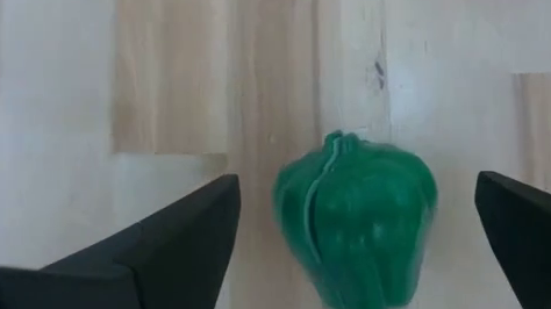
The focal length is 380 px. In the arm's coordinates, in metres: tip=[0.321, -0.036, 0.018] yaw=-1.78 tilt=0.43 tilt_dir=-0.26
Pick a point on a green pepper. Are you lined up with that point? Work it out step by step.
Green pepper: at (353, 193)
Where the gripper would land: (359, 186)
Error right in the picture ≈ -0.002 m
Error up in the picture ≈ -0.002 m
Picture right, in the arm's axes = (cos(yaw), sin(yaw)) = (cos(-1.78), sin(-1.78)) = (-0.208, -0.978)
Picture up, in the arm's axes = (-sin(yaw), cos(yaw)) = (0.978, -0.208)
Move = error right × picture right + error up × picture up = -0.002 × (-0.208, -0.978) + (-0.002) × (0.978, -0.208) = (-0.002, 0.002) m
Goal = tip + move = (0.321, -0.036) + (-0.002, 0.002) = (0.319, -0.034) m
Length of the move = √((-0.002)² + 0.002²) = 0.003 m
Lined up (within 0.02 m)? 0.003 < 0.02, so yes
